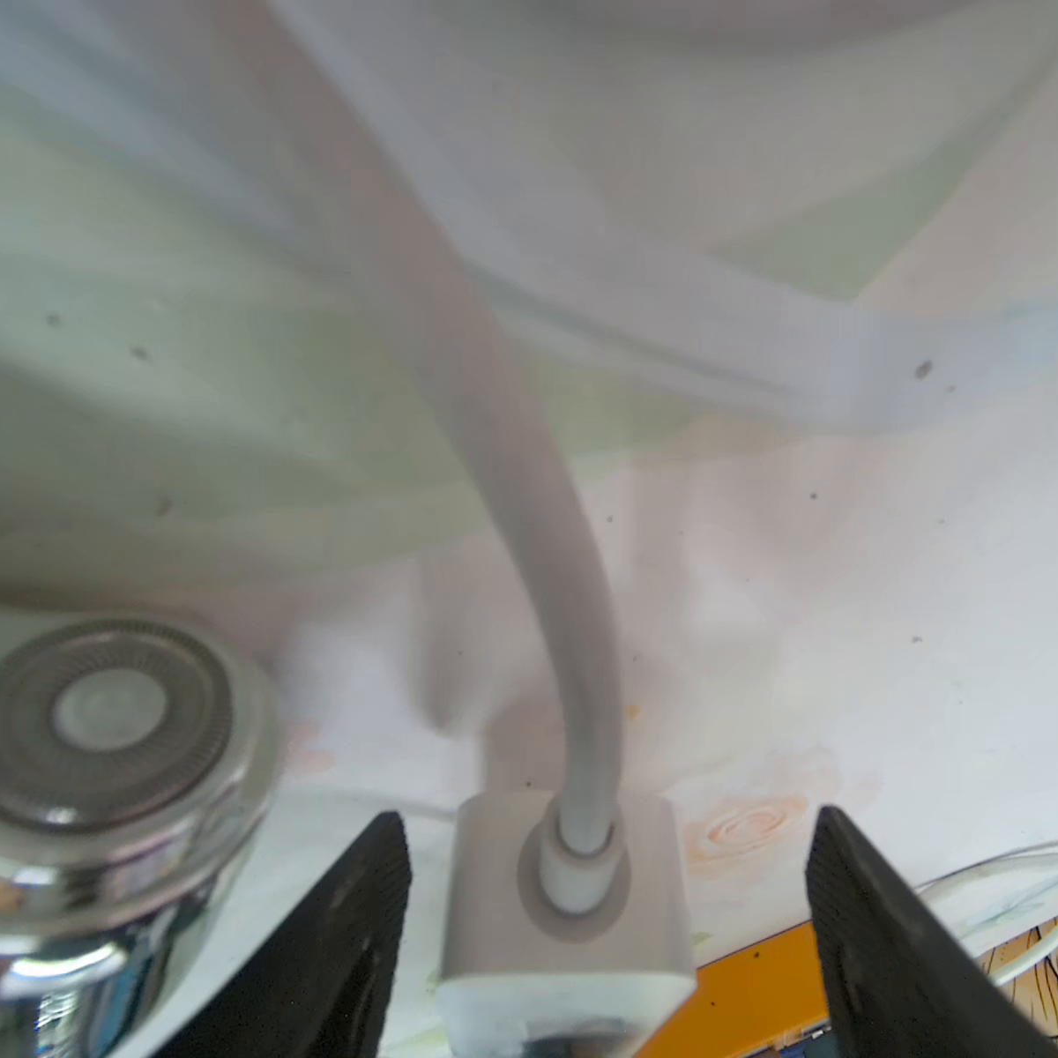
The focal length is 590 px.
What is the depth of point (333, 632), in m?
0.084
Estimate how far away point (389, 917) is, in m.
0.087
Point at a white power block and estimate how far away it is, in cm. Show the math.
Location: (559, 979)
Opposite edges: (447, 924), (688, 924)
Size in pixels = 688 - 447 = 241 px
True size ~ 3.6 cm
Depth = focal length * true size / size in pixels = 590 * 3.6 / 241 = 8.8 cm
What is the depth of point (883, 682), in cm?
14.6
